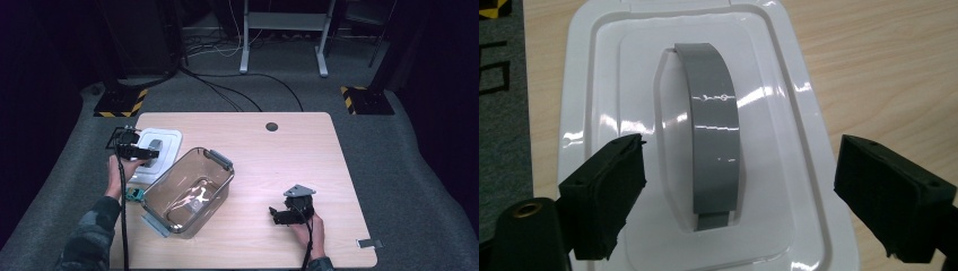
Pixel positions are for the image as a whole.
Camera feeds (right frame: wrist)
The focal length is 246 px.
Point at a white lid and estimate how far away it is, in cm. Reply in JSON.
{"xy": [705, 140], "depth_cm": 12.1}
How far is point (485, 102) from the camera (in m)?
0.820
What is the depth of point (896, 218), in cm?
6.8
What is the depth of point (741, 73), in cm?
18.5
